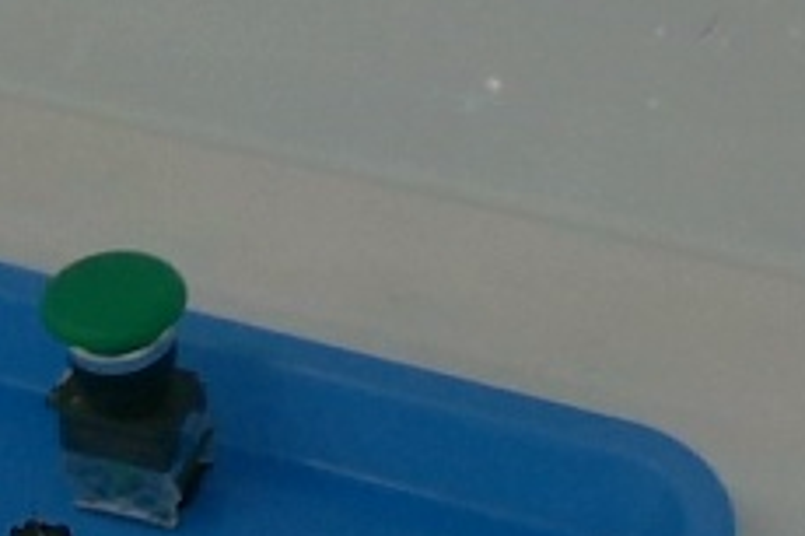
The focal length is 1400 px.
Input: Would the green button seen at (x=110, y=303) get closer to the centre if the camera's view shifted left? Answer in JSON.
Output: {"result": "yes"}
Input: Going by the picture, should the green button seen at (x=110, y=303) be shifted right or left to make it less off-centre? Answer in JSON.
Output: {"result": "right"}
